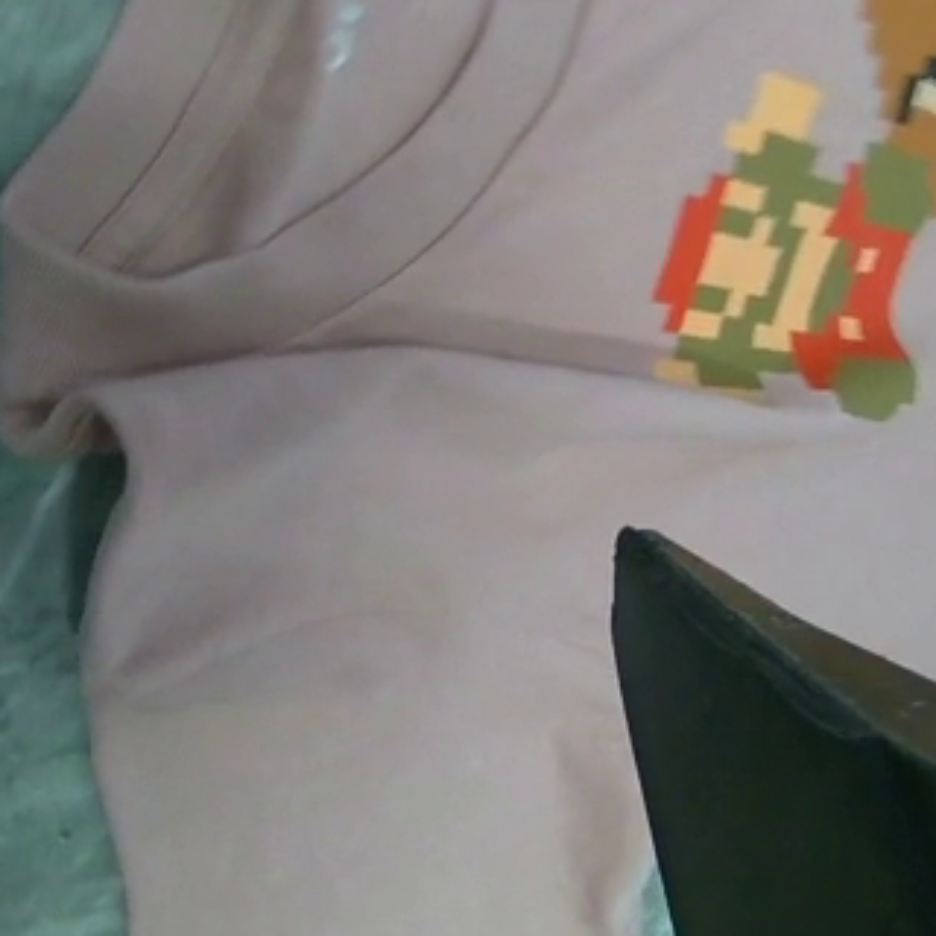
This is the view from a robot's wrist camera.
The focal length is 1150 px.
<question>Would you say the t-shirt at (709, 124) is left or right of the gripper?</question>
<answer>right</answer>
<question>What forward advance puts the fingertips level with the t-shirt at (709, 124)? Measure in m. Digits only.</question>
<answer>0.149</answer>
